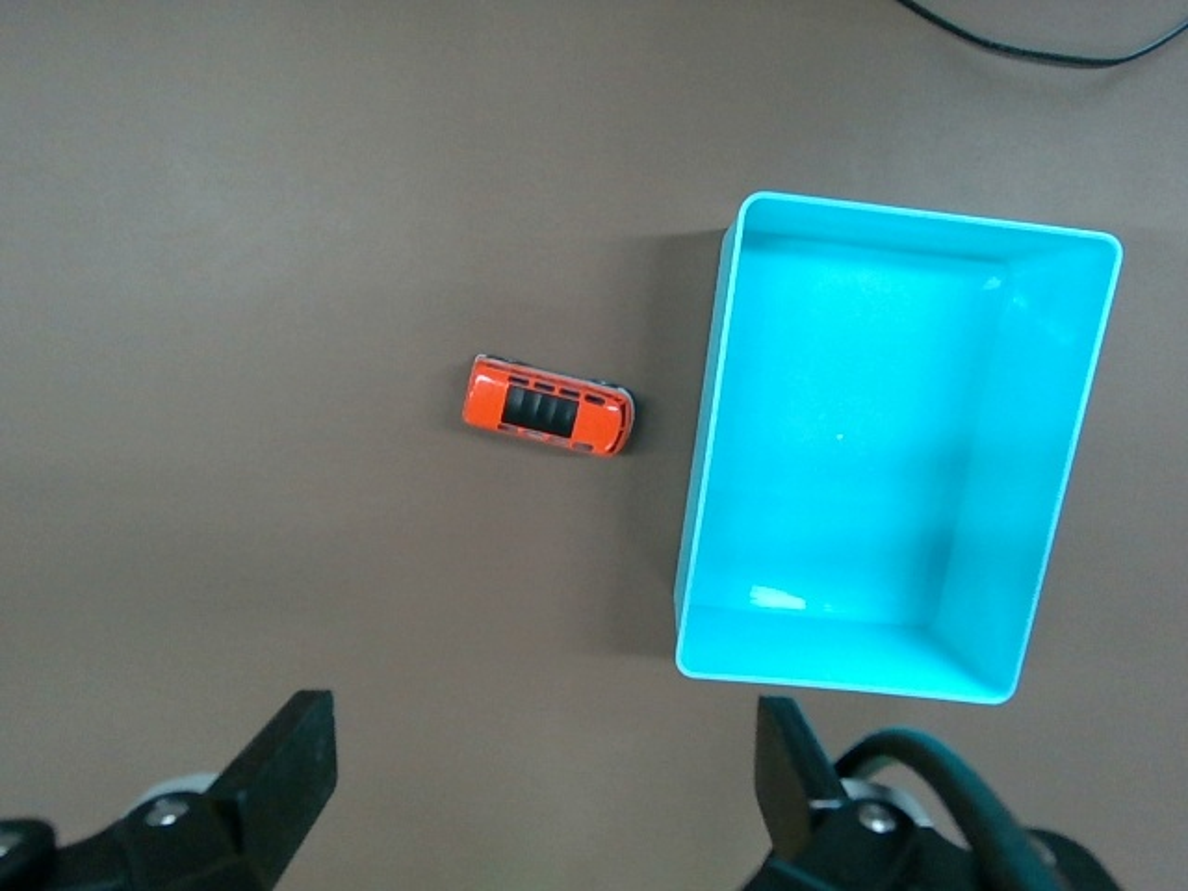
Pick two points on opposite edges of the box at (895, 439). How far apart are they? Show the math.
Physical span ≈ 31.4 cm
Opposite edges: (861, 692), (927, 212)
Span in pixels = √((927 - 861)² + (692 - 212)²) = 485 px
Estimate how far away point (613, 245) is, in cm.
53.1
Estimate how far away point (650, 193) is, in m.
0.523
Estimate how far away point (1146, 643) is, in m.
0.595
